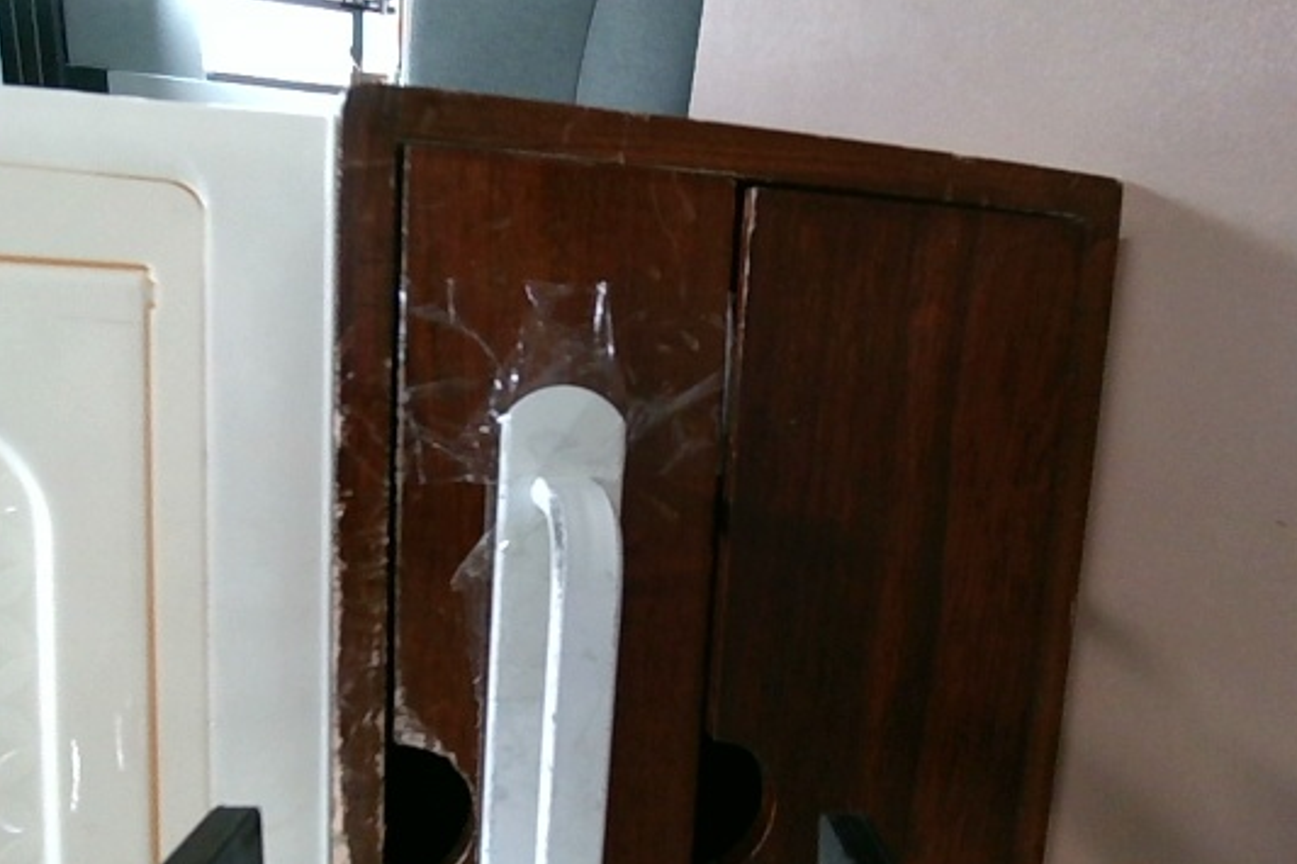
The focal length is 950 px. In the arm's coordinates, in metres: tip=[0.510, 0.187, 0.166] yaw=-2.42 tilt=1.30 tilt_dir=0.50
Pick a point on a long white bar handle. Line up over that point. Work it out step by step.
Long white bar handle: pixel (560, 436)
Where the gripper would land: (1284, 711)
Gap right in the image ≈ -0.049 m
Gap up in the image ≈ 0.064 m
Image right, in the arm's axes = (cos(yaw), sin(yaw)) = (cos(-2.42), sin(-2.42)) = (-0.751, -0.661)
Image up, in the arm's axes = (-sin(yaw), cos(yaw)) = (0.661, -0.751)
Move = gap right × image right + gap up × image up = -0.049 × (-0.751, -0.661) + 0.064 × (0.661, -0.751) = (0.079, -0.016) m
Target = tip + move = (0.510, 0.187) + (0.079, -0.016) = (0.589, 0.171) m
Length of the move = √(0.079² + (-0.016)²) = 0.081 m
Already lined up (within 0.02 m)? 0.081 ≥ 0.02, so no
